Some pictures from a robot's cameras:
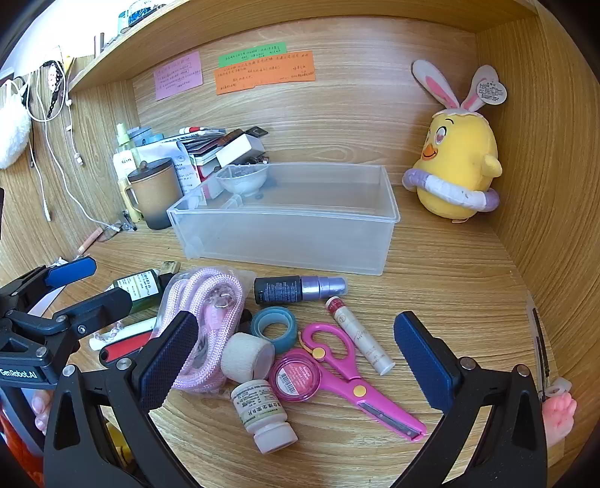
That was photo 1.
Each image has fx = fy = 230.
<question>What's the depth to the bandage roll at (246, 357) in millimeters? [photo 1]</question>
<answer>141 mm</answer>
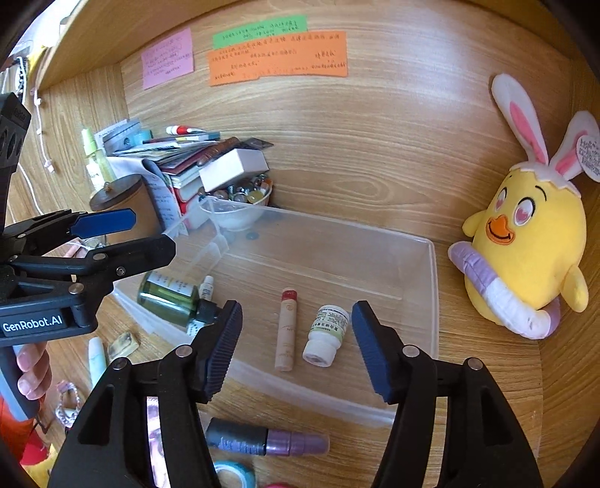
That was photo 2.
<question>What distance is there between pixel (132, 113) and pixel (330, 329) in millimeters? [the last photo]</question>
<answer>563 mm</answer>
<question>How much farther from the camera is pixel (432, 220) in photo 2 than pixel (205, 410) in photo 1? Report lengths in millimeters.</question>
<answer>152 mm</answer>
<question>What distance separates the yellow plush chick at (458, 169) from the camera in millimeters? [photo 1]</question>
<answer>239 mm</answer>
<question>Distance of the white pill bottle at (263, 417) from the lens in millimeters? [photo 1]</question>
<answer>113 mm</answer>
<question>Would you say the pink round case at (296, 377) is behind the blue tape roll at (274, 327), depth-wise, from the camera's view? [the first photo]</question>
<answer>no</answer>
